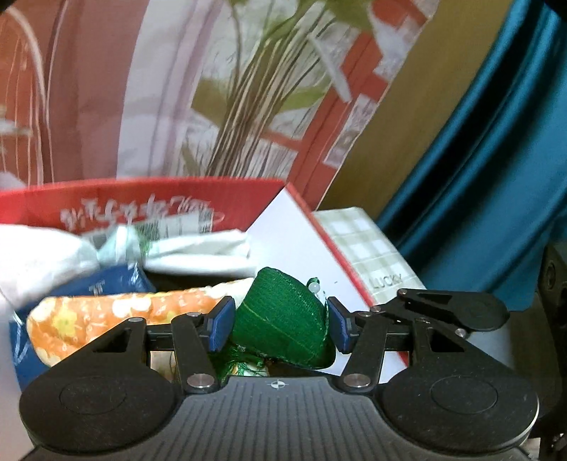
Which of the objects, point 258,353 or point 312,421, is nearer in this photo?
point 312,421

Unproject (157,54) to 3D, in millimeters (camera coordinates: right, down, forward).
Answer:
(-136, -206, 224)

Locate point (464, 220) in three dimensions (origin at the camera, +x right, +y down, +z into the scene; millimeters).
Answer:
(397, -34, 459)

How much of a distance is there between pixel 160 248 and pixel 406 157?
0.566m

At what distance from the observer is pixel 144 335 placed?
78mm

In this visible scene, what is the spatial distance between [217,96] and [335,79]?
6.71 inches

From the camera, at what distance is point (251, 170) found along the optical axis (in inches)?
15.87

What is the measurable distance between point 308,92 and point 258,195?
0.198 m

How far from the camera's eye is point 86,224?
165 mm

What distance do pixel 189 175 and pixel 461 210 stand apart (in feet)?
1.807

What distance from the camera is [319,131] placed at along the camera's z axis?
395 millimetres

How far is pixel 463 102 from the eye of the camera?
0.437 m

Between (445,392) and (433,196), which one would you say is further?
(433,196)

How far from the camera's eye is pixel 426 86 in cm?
39.3

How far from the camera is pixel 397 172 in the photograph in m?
0.582

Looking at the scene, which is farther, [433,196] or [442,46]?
[433,196]

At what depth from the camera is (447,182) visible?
552 millimetres

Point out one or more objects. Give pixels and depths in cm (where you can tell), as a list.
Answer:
- teal curtain (496, 142)
- open red box (142, 199): 18.0 cm
- green cloth pouch (284, 319): 12.7 cm
- blue packet (106, 284)
- orange flowered cushion (124, 312)
